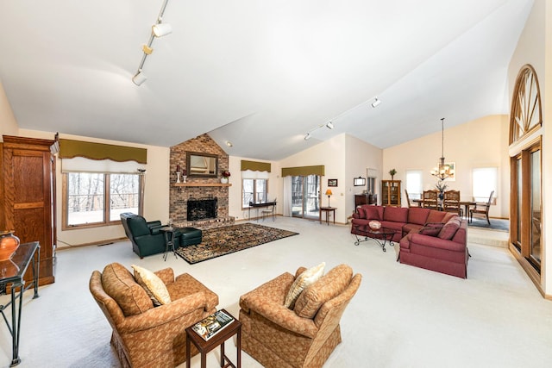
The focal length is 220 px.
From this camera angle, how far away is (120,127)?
477cm

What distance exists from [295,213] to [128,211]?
235 inches

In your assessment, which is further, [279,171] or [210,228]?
[279,171]

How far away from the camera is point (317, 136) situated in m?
7.59

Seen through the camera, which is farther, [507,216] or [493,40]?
[507,216]

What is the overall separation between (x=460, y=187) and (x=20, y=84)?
12398 mm

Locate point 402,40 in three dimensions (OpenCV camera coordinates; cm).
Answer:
(189, -216, 326)

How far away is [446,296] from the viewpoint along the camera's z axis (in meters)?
2.85

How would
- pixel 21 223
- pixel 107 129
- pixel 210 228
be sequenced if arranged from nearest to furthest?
pixel 21 223, pixel 107 129, pixel 210 228

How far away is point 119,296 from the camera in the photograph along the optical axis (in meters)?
1.46

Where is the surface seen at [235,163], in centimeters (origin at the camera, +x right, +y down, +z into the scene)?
(-154, -78, 820)

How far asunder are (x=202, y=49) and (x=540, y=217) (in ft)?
17.7

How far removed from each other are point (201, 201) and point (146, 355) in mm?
5852

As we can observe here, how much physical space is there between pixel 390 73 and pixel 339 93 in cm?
99

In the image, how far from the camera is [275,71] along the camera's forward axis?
3.62 metres

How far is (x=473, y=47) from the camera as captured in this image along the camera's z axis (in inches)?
153

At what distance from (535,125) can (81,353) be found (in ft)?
20.4

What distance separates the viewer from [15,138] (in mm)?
2977

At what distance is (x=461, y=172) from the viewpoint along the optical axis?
28.2ft

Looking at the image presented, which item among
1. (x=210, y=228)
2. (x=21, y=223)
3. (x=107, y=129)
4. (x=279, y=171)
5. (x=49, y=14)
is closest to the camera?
(x=49, y=14)

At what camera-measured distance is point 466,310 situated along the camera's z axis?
2.55 m

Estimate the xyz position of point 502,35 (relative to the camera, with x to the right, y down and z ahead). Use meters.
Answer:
(3.83, -2.51, 3.68)

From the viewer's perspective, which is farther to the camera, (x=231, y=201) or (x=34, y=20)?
(x=231, y=201)
